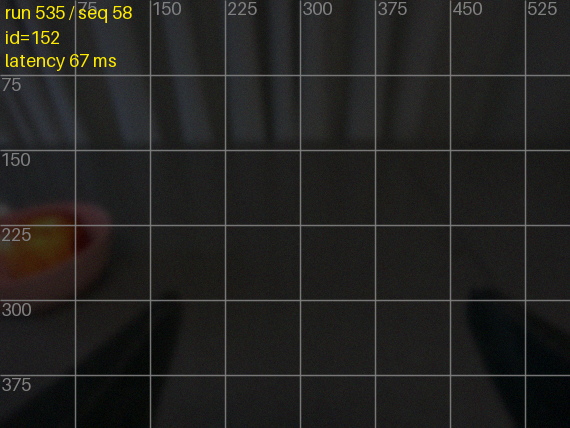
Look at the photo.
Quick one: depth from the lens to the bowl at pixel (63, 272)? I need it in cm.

28.3

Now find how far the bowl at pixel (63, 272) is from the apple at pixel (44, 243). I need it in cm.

3.8

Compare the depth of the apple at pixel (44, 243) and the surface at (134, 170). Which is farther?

surface at (134, 170)

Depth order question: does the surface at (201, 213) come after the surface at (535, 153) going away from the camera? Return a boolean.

false

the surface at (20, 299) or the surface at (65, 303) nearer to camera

surface at (20, 299)

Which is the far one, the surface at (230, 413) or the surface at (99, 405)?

surface at (230, 413)

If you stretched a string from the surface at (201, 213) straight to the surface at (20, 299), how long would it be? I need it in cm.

23.2

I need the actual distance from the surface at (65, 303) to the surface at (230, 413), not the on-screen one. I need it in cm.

19.8

